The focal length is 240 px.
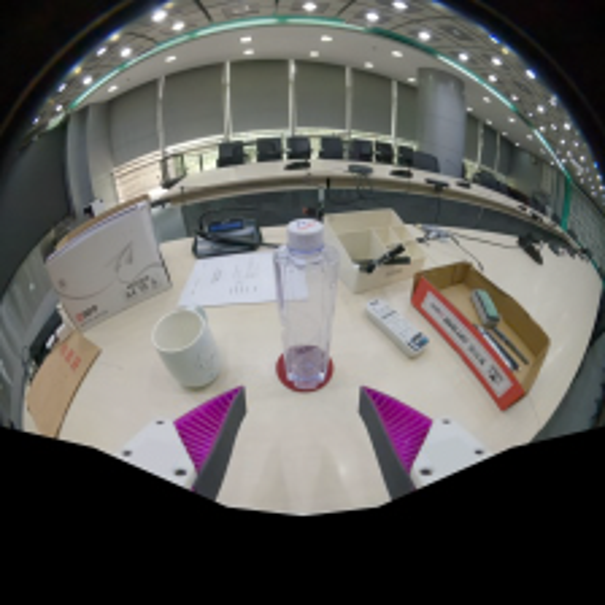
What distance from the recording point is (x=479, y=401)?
29.2 centimetres

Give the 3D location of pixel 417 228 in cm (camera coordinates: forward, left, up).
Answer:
(82.3, -44.6, 28.8)

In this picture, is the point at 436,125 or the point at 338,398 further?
the point at 436,125

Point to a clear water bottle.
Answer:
(306, 298)

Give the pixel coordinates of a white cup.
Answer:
(185, 347)

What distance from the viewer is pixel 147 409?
288mm

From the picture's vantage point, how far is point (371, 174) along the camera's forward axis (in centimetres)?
161.6

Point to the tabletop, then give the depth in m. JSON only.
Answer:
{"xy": [325, 446], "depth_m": 0.268}

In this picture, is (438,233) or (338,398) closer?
(338,398)

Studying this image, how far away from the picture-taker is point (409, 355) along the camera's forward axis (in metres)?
0.372

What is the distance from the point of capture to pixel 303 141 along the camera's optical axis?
3.964 metres

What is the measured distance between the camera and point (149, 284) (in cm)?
47.9

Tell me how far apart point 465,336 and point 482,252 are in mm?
599

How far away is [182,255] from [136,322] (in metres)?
0.290

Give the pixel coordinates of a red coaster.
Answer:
(303, 387)

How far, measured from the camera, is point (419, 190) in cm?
165.4

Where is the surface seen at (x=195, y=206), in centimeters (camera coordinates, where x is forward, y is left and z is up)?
(169.2, 89.4, 78.2)

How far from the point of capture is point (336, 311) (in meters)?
0.466

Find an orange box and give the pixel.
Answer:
(482, 330)

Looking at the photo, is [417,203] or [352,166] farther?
[417,203]

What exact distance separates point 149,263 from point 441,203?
2.363m

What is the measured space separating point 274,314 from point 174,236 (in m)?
2.663
